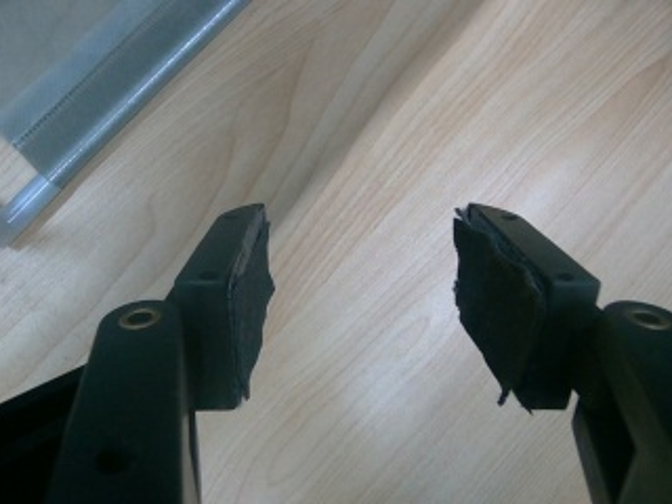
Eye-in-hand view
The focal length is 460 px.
1. In this picture, how far from the camera is pixel (658, 324)?
Roughly 0.073m
2. Along the viewing direction, how far away is pixel (181, 45)?
Roughly 0.215m
3. Along the viewing direction, how far away is pixel (127, 250)?
Roughly 0.207m
